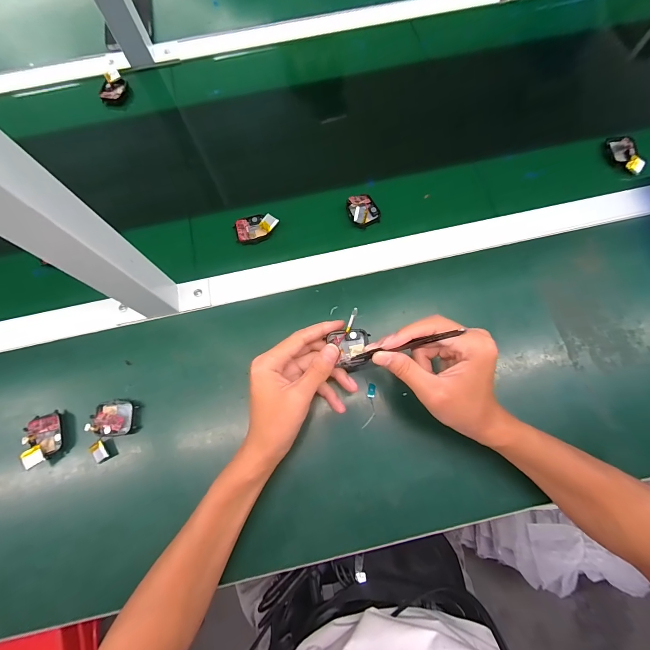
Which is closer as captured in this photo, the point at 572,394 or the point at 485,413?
the point at 485,413

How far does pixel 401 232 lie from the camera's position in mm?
447

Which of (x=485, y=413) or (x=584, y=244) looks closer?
(x=485, y=413)

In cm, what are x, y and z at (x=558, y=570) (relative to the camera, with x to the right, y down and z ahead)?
(53.8, 56.5, 74.6)

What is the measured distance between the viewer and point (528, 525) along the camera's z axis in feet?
2.479

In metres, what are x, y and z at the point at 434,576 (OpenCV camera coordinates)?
(0.149, 0.342, 0.441)

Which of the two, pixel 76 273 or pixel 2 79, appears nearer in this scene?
pixel 76 273

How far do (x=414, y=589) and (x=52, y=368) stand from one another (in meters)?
0.547

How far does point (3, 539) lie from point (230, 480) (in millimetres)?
268

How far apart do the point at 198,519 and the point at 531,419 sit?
0.355m

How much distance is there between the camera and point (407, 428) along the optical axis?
36.3 centimetres

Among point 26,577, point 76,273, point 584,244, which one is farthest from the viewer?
point 584,244

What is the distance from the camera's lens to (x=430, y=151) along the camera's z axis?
53.57 inches

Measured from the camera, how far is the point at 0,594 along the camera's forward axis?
1.073 ft

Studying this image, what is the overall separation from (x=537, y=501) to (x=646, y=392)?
0.607 ft

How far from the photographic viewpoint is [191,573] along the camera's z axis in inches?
10.87

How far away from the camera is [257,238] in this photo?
43.4 cm

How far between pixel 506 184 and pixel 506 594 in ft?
3.659

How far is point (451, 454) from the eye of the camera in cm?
35.7

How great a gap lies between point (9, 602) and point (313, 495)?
31.8 cm

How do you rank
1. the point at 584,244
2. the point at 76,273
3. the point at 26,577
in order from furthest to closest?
1. the point at 584,244
2. the point at 26,577
3. the point at 76,273

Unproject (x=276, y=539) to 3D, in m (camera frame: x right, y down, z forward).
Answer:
(-0.049, 0.213, 0.323)

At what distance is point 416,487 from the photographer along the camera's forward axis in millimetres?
343
